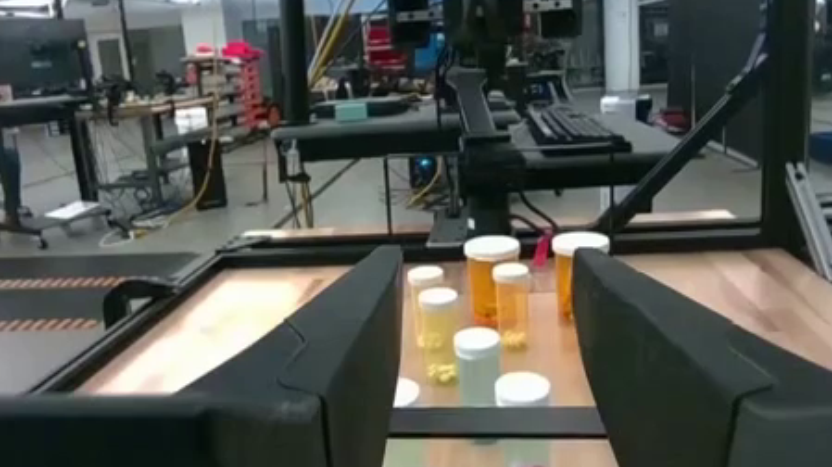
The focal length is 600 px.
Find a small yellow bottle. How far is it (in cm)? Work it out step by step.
Location: (436, 299)
Edge pixels: (436, 287), (446, 383)
Apparent span = √((446 - 436)² + (383 - 287)²) = 97 px
Physical span ≈ 6.9 cm
Distance from the camera = focal length × physical span / apparent span = 600 × 6.9 / 97 = 42.7 cm
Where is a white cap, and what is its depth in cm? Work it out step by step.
Location: (523, 386)
Edge pixels: (495, 390), (549, 390)
Apparent span = 549 - 495 = 54 px
Physical span ≈ 3.2 cm
Distance from the camera = focal length × physical span / apparent span = 600 × 3.2 / 54 = 35.6 cm
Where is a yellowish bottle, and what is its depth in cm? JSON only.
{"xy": [510, 273], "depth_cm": 46.8}
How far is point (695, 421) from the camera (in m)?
0.065
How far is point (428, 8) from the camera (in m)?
0.593
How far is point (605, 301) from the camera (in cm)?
8.8
